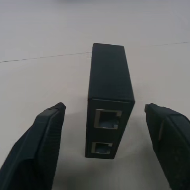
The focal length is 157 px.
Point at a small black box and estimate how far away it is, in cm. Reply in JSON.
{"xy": [109, 98], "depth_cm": 6.6}
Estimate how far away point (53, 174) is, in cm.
7.5
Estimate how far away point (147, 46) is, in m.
0.18
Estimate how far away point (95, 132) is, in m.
0.08
